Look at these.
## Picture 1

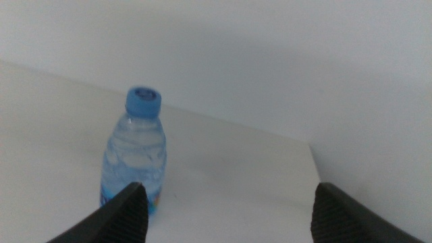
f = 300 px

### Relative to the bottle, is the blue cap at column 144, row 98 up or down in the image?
up

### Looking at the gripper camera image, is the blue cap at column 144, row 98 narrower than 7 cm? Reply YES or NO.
YES

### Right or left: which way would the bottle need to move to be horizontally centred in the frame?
right

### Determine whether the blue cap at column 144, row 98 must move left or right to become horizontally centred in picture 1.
right

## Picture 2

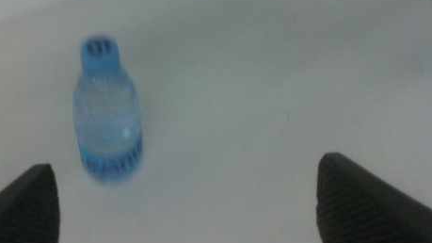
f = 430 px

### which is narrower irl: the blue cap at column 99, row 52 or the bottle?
the blue cap

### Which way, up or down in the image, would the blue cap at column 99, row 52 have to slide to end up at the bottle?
down

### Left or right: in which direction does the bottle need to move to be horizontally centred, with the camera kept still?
right

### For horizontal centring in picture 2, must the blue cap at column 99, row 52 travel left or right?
right

